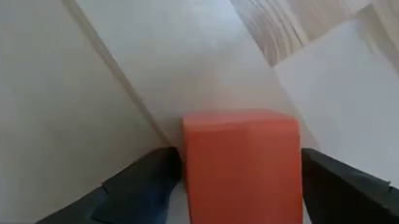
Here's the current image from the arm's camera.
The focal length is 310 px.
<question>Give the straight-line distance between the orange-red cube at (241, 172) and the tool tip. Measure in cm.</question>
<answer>2.5 cm</answer>
